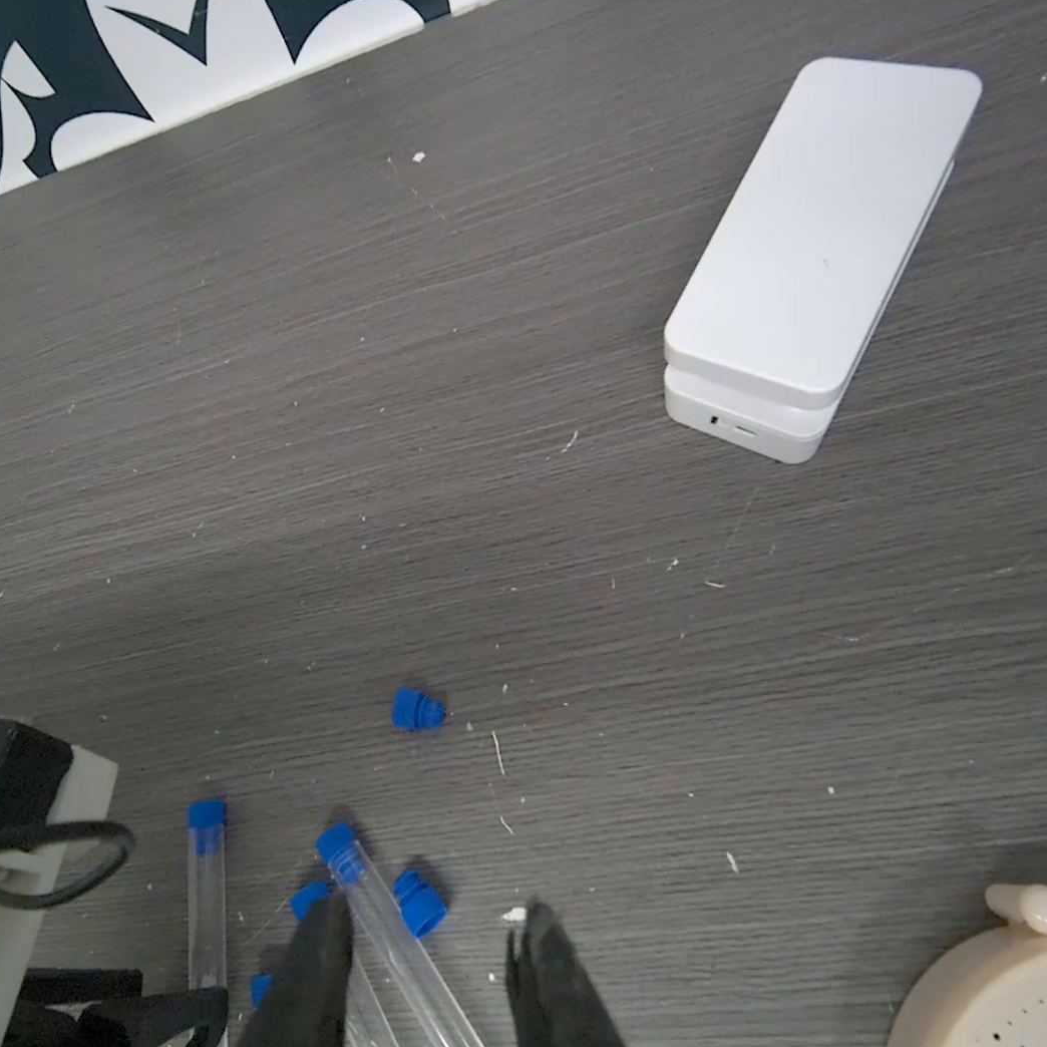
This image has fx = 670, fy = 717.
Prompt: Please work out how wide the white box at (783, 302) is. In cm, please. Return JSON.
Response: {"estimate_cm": 6.8}

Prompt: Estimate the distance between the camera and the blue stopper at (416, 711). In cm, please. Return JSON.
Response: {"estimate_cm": 28.5}

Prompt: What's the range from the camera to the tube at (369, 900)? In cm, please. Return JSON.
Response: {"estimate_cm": 27.2}

